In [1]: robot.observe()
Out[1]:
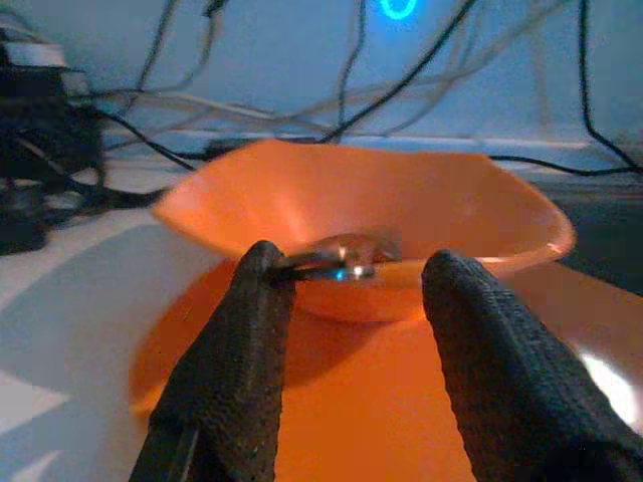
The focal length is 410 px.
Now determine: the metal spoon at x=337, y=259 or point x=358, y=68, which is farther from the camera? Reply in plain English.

Point x=358, y=68 is the more distant one.

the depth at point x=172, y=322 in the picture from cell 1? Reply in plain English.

Looks like 0.189 m.

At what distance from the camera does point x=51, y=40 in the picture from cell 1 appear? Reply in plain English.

0.480 m, roughly.

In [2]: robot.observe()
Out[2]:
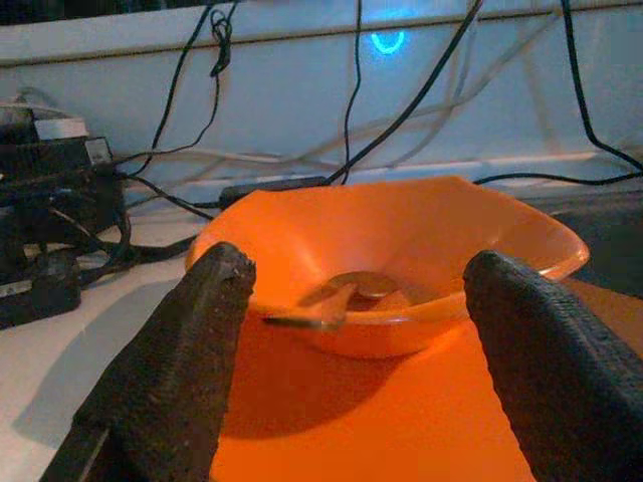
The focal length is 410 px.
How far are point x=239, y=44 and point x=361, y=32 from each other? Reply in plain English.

That's roughly 0.143 m.

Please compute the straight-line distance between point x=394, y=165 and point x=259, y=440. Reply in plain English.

Roughly 0.423 m.

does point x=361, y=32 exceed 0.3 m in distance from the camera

yes

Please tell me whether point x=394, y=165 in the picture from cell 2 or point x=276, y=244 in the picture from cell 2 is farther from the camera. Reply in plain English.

Point x=394, y=165 in the picture from cell 2, it's more distant.

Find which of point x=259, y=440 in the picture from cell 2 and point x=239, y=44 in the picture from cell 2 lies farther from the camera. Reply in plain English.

Point x=239, y=44 in the picture from cell 2, I'd say.

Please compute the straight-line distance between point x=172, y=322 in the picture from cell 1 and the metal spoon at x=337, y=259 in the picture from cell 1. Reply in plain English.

0.129 m or so.

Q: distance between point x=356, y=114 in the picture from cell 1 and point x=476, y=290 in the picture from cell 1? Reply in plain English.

Roughly 0.440 m.

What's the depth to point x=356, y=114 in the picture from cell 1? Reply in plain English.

Depth: 0.485 m.

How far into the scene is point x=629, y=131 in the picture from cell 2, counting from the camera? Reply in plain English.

The depth is 0.492 m.

